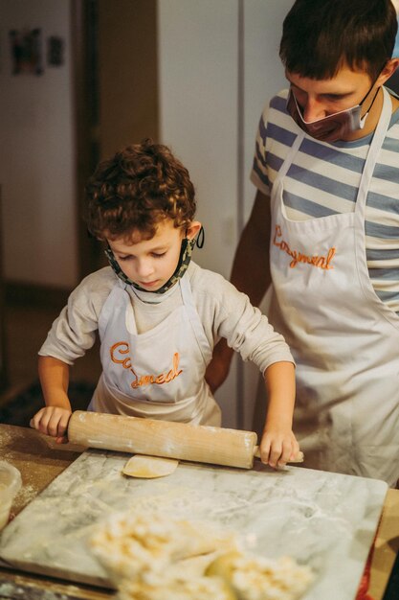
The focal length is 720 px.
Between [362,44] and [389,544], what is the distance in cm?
75

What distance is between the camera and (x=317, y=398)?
4.74ft

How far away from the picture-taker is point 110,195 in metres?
1.18

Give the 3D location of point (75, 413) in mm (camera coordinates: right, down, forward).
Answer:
(-201, 183, 1170)

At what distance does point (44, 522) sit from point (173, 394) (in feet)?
1.31

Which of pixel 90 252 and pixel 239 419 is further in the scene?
pixel 90 252

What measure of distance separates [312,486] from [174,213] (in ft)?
1.56

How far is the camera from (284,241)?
139cm

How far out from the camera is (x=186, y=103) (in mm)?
2131

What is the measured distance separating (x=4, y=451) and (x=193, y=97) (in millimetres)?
1271

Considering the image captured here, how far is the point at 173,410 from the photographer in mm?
1332

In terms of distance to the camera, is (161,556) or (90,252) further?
(90,252)

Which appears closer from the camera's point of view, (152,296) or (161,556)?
(161,556)

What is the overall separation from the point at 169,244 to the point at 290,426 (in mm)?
353

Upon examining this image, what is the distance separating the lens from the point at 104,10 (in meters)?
4.10

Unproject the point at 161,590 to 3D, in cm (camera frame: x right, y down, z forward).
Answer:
(-4, 31, 76)

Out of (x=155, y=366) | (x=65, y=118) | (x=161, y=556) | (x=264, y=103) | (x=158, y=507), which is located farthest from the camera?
(x=65, y=118)

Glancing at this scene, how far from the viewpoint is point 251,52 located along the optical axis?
2002 mm

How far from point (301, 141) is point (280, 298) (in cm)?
31

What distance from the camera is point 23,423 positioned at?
120 inches

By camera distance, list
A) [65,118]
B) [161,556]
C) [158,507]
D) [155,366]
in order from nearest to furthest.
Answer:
[161,556] → [158,507] → [155,366] → [65,118]

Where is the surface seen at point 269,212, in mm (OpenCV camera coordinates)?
(149, -187, 1548)

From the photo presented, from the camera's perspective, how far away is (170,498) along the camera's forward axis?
3.36 ft
